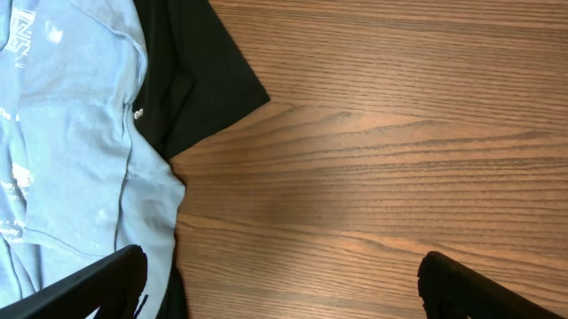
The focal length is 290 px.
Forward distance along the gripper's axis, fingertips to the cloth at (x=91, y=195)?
The cloth at (x=91, y=195) is 6.0 inches ahead.
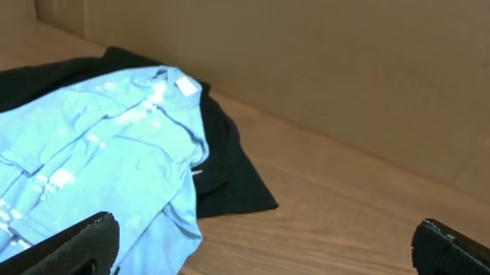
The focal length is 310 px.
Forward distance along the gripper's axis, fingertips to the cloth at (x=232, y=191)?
The cloth at (x=232, y=191) is 10.3 inches ahead.
